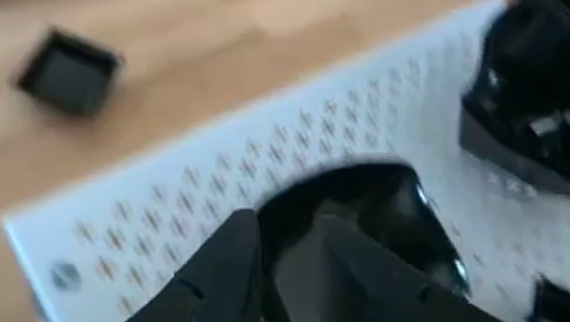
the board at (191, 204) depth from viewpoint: 0.217 metres.
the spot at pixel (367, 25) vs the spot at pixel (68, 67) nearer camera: The spot at pixel (68, 67).
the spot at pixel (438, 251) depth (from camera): 0.211 metres.
